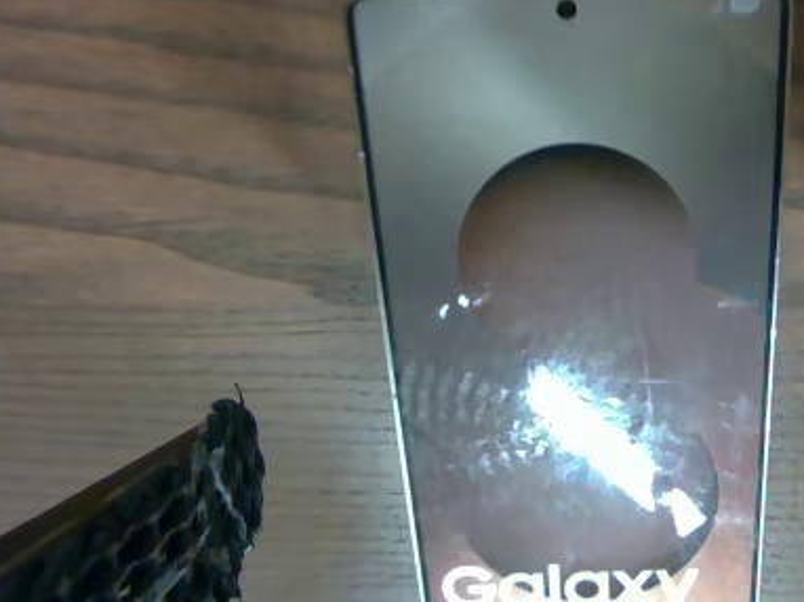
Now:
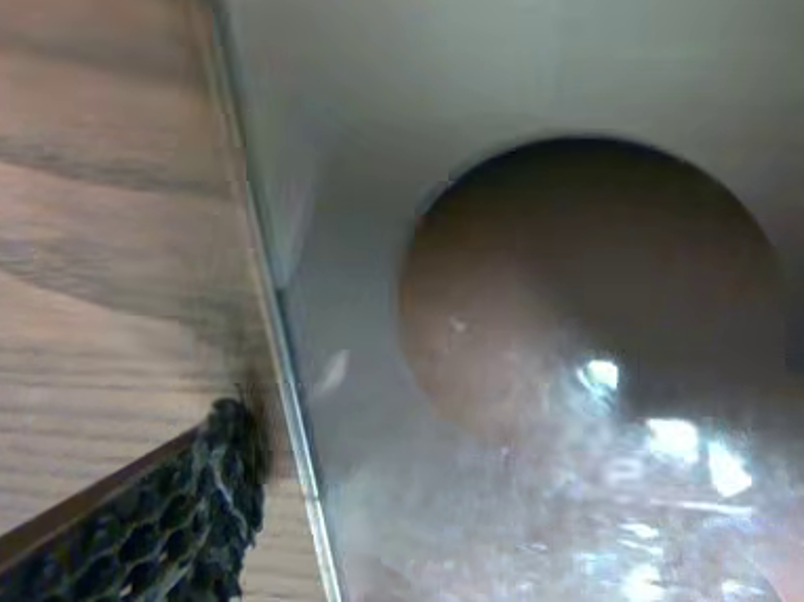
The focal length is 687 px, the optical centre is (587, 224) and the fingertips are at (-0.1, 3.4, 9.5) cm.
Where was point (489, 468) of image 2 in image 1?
[513, 365]
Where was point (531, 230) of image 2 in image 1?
[536, 204]
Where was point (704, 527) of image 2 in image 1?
[654, 396]
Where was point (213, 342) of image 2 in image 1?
[321, 296]
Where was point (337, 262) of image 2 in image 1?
[420, 229]
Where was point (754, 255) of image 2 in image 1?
[668, 214]
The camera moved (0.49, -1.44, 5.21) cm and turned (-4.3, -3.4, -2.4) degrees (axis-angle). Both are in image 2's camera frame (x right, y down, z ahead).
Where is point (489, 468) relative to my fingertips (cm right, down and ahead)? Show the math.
Match in image 1: (513, 365)
Lens distortion: small
With the camera's turn undone = (513, 365) rotated by (4.3, 3.4, 2.4) degrees = (550, 309)
Disparity in y = 309 - 468 = -159 px
Pixels from centre = 309 - 224 = 85 px
Depth = (focal length · move down - pixels from centre · move ahead) / disparity = (687 · (-1.44) - 85 · 5.21) / (-159) = (-989.28 - 442.85) / (-159) = -1432.13 / (-159) = 9.0 cm
Right of the camera = (x - centre x) · depth / focal length = (489 - 587) · 9.0 / 687 = -1.3 cm
Down from the camera = (y - centre y) · depth / focal length = (468 - 224) · 9.0 / 687 = 3.2 cm
Offset = (right, down, depth) - fingertips = (-1.3, 3.2, 9.0) - (-0.1, 3.4, 9.5) = (-1.2, -0.2, -0.5) cm
If I closed now, would that point be between the fingertips? yes
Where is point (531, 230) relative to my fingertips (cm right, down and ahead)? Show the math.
Match in image 1: (536, 204)
Lens distortion: small
With the camera's turn undone = (536, 204) rotated by (4.3, 3.4, 2.4) degrees = (579, 151)
Disparity in y = 151 - 230 = -79 px
Pixels from centre = 151 - 224 = -73 px
Depth = (focal length · move down - pixels from centre · move ahead) / disparity = (687 · (-1.44) - (-73) · 5.21) / (-79) = (-989.28 - (-380.33)) / (-79) = -608.95 / (-79) = 7.7 cm
Right of the camera = (x - centre x) · depth / focal length = (531 - 587) · 7.7 / 687 = -0.6 cm
Down from the camera = (y - centre y) · depth / focal length = (230 - 224) · 7.7 / 687 = 0.1 cm
Offset = (right, down, depth) - fingertips = (-0.6, 0.1, 7.7) - (-0.1, 3.4, 9.5) = (-0.5, -3.3, -1.8) cm
If I closed now, would that point be between the fingertips? no
